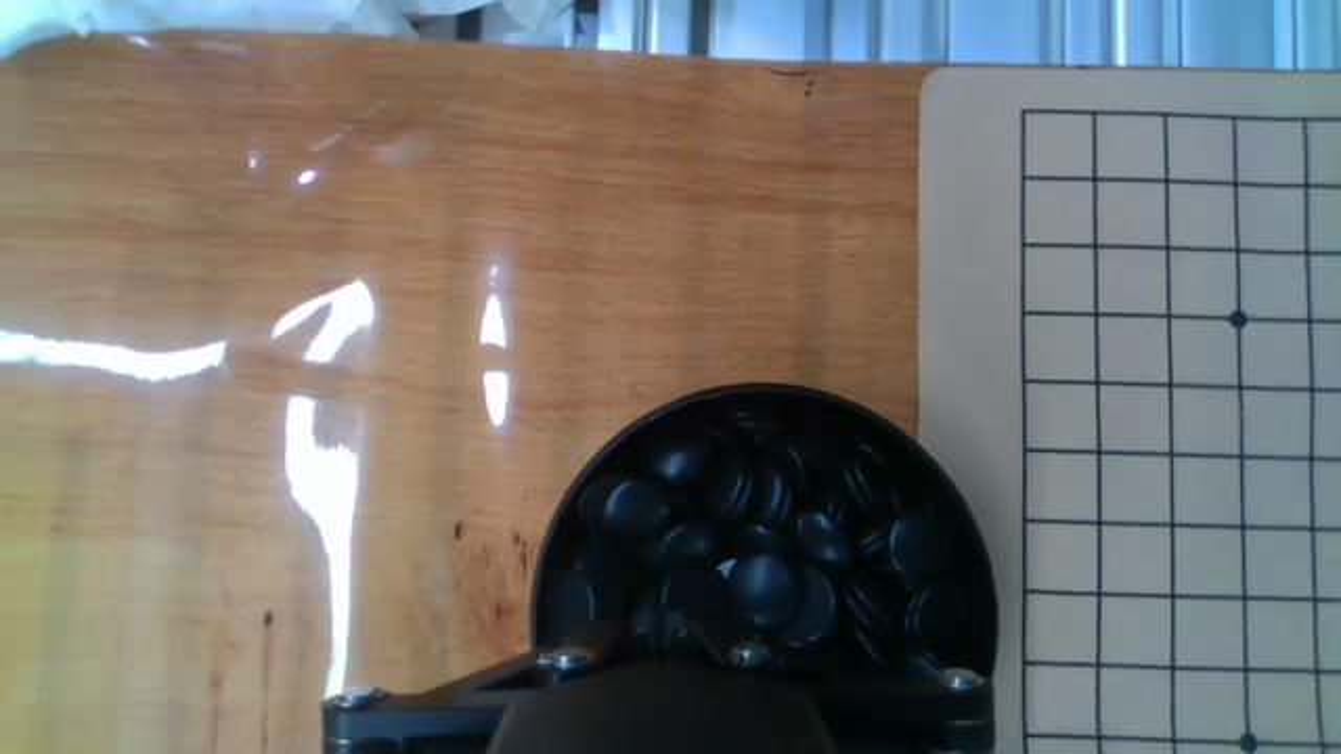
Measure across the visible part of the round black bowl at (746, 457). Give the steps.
Real span ≈ 12.0 cm
Edge pixels: (560, 506), (980, 540)
Apparent span = √((980 - 560)² + (540 - 506)²) = 421 px
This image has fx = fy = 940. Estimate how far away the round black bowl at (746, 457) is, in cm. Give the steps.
Depth = focal length · real span / apparent span = 940 · 12.0 / 421 = 26.8 cm
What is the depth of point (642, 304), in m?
0.315
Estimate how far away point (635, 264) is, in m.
0.316
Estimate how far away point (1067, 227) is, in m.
0.317
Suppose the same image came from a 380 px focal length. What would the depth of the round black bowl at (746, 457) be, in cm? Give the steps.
Depth = focal length · real span / apparent span = 380 · 12.0 / 421 = 10.8 cm
